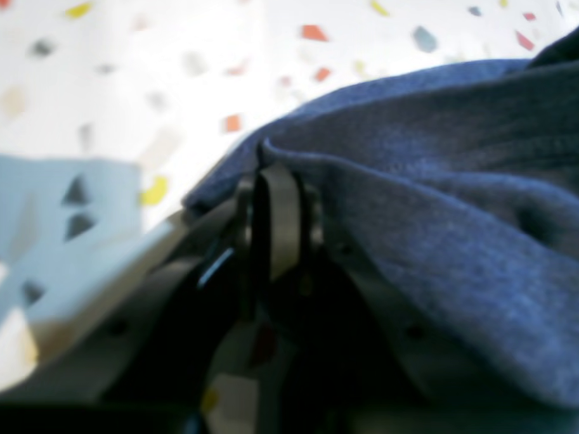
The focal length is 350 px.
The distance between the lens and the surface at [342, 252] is 8.9 cm.
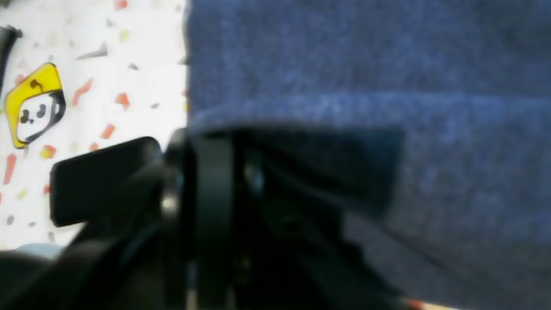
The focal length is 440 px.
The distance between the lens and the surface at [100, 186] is 21.9 cm.
